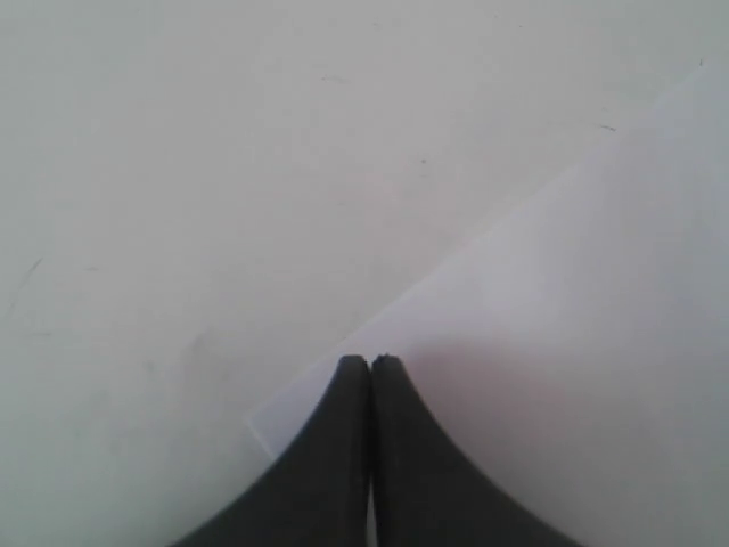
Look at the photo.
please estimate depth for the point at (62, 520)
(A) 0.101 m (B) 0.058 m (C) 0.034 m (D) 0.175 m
(A) 0.101 m
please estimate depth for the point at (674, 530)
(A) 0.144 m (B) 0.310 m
(A) 0.144 m
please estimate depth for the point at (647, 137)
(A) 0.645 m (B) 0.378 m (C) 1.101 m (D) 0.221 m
(D) 0.221 m
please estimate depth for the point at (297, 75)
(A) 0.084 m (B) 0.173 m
(B) 0.173 m
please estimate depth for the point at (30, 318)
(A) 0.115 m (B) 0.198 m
(A) 0.115 m
